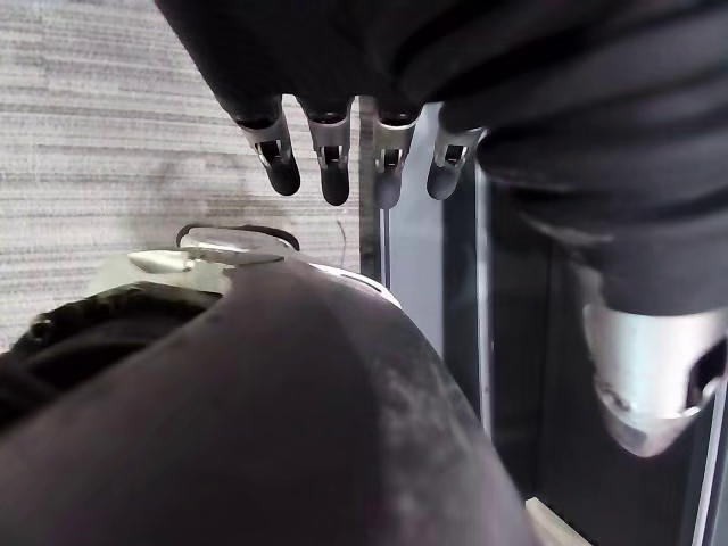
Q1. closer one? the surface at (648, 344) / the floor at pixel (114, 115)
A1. surface at (648, 344)

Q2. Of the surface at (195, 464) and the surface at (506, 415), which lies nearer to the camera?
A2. surface at (195, 464)

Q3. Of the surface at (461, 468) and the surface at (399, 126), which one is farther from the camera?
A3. surface at (399, 126)

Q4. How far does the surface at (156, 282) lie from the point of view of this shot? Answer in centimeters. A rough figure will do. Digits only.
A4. 11

